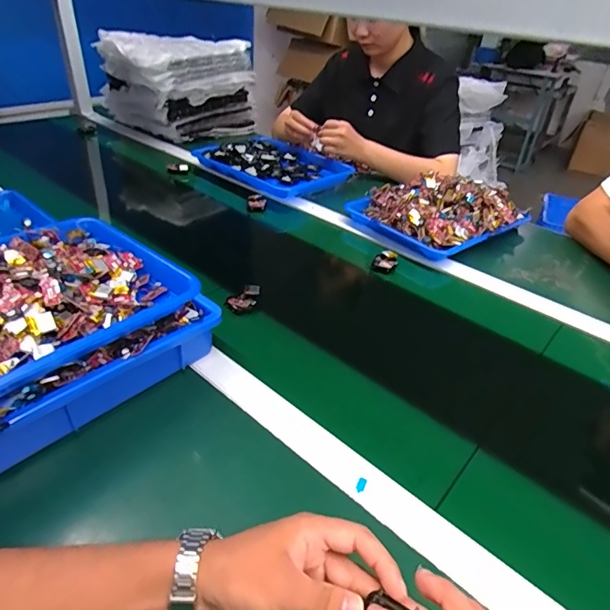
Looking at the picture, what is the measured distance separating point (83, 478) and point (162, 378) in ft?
0.395

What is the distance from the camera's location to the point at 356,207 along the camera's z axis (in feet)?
2.897

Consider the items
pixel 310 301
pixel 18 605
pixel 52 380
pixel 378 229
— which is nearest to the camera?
pixel 18 605

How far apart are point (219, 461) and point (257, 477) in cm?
4.1

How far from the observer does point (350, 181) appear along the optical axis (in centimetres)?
103.6

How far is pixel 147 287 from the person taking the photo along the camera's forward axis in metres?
0.501

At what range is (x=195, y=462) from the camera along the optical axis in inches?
17.46

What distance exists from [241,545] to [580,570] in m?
0.291

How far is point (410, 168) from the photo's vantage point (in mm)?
1032

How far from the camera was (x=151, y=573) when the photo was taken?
0.959 feet

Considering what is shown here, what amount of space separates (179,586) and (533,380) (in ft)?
3.243

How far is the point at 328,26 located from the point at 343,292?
123.6 centimetres

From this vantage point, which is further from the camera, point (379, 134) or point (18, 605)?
point (379, 134)

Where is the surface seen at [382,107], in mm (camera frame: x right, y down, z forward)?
(195, -496, 1135)

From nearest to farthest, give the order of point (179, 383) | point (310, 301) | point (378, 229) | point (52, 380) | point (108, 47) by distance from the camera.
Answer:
1. point (52, 380)
2. point (179, 383)
3. point (378, 229)
4. point (108, 47)
5. point (310, 301)

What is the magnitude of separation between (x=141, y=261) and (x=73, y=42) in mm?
1003

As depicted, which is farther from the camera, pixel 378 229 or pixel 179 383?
pixel 378 229

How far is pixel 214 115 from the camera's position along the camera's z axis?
1201 millimetres

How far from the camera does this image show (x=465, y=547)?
0.379m

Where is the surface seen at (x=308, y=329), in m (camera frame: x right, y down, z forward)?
(0.012, 0.078, 1.463)

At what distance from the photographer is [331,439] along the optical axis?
0.453 metres

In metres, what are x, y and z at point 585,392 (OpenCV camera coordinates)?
(0.619, 0.192, 0.995)

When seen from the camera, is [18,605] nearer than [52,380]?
Yes
